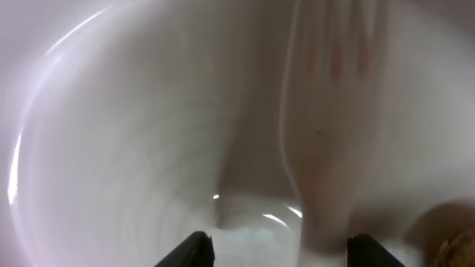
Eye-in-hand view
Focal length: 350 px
How far is the bowl at (113, 47) from the tool's pointing line, up or down, in the wrist camera image (inches)? Roughly is fine. up by 2
After a 2 inches push forward along its pointing axis, is the end effector still shy of the bowl at (113, 47)? No.
Gripper needs to go left or right to reach the bowl at (113, 47)? left
